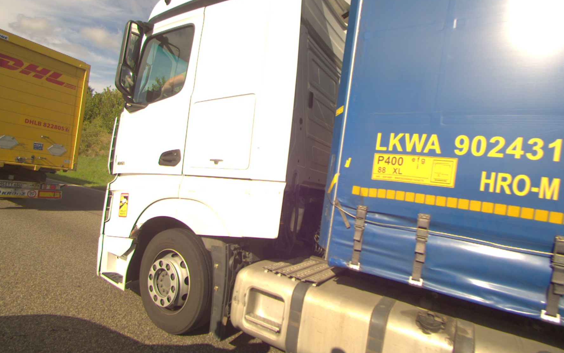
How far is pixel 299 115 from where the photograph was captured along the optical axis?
2826mm

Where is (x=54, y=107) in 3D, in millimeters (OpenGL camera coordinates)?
(-5877, 1711, -8100)

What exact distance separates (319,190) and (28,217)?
766 centimetres

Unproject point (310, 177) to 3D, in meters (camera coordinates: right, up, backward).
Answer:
(0.30, -0.01, -3.19)

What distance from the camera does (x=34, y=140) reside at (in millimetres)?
7807

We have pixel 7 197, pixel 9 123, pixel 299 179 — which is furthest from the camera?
pixel 7 197

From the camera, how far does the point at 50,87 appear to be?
799 centimetres

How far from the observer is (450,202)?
5.75ft

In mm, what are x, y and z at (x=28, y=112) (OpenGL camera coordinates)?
(-6191, 1500, -7643)

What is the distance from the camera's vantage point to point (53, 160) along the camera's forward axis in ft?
26.9

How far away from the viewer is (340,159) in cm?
217

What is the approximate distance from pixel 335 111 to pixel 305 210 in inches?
55.9

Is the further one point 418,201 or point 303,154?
point 303,154

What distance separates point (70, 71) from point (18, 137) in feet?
6.84

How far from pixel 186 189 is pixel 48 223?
19.4ft

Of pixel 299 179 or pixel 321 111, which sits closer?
pixel 299 179

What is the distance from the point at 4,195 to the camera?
7.60 m

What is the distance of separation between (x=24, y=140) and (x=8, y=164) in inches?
26.6

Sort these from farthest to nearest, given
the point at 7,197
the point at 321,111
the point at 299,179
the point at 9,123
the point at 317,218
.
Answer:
the point at 7,197 → the point at 9,123 → the point at 317,218 → the point at 321,111 → the point at 299,179

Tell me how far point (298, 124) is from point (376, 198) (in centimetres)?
117

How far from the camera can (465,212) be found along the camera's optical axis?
1676 millimetres

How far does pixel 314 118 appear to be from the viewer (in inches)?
126

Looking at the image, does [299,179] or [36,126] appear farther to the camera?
[36,126]
